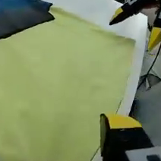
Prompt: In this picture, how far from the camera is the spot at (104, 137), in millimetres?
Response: about 113 millimeters

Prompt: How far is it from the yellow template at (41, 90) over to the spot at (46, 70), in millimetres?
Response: about 38 millimeters

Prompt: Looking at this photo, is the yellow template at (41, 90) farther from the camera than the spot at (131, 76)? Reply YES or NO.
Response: NO

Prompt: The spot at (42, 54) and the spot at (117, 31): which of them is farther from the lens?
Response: the spot at (117, 31)

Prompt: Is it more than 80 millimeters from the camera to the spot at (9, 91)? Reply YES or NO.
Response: YES

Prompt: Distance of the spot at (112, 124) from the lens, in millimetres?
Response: about 113 millimeters

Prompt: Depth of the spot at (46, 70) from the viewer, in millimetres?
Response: about 233 millimeters

